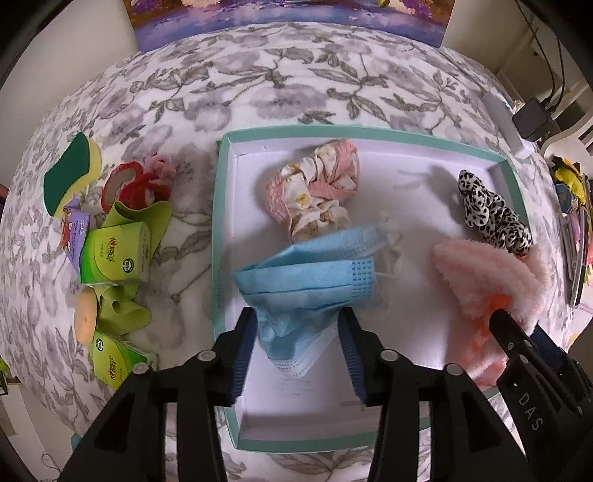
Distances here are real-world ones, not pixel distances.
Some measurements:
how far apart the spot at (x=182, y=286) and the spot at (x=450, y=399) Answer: 180mm
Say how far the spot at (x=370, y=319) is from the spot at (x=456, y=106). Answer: 303mm
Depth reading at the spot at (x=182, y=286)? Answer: 162mm
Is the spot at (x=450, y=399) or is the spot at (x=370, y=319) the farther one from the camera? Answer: the spot at (x=370, y=319)
